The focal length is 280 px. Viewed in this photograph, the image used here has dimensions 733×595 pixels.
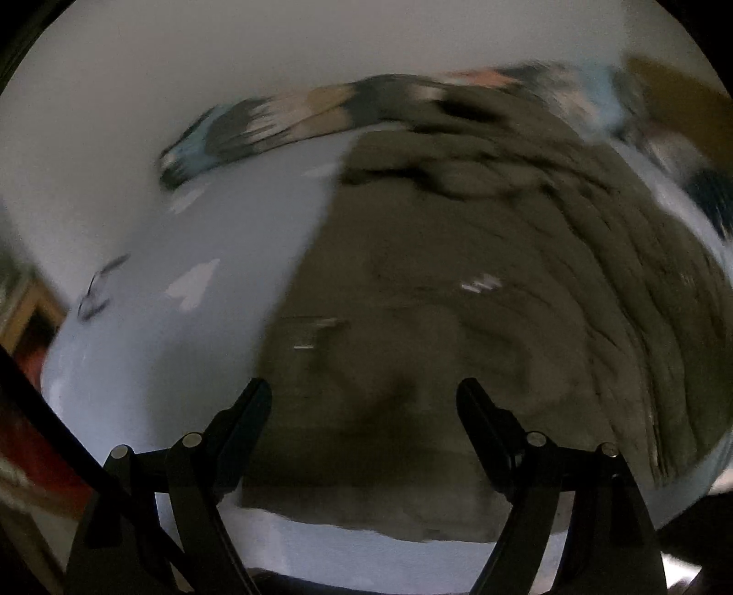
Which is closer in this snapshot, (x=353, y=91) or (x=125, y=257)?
(x=125, y=257)

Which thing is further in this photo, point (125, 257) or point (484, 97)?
point (125, 257)

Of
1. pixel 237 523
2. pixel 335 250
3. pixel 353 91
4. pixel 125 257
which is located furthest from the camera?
pixel 353 91

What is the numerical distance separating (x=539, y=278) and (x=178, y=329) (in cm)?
37.1

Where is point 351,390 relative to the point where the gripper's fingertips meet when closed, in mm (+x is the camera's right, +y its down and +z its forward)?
(-7, 14, 26)

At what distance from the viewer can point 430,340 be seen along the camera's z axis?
0.576 feet

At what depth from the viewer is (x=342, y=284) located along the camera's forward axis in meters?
0.221

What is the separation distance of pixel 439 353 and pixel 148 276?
0.469 m

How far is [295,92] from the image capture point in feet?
2.439

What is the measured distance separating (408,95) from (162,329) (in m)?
0.744

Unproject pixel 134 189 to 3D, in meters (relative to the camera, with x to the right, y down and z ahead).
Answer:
(-0.692, -0.351, 0.581)

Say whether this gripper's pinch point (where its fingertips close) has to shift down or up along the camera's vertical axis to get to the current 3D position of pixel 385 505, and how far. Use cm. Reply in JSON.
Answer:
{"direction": "down", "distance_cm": 6.8}

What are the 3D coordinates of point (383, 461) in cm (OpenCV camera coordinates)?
(1.0, 8.1, 13.0)

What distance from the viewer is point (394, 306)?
19.8cm

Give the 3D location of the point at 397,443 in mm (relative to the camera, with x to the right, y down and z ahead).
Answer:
(17, 72, 136)

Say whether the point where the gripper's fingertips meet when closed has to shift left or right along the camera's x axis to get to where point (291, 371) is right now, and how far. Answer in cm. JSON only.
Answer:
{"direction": "left", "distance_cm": 4.6}

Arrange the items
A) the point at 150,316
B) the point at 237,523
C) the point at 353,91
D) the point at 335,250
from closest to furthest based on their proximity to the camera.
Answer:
the point at 237,523 → the point at 335,250 → the point at 150,316 → the point at 353,91

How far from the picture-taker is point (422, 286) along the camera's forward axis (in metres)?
0.208

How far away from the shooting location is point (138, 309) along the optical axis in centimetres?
32.0

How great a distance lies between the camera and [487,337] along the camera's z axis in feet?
0.564

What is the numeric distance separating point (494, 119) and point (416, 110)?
0.449ft

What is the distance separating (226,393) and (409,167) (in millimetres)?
313

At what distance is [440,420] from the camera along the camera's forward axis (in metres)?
0.141

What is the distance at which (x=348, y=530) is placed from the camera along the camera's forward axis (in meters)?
0.141

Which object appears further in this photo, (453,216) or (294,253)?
(294,253)

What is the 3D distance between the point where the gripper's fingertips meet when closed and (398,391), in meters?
0.034

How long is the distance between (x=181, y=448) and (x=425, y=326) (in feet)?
0.511
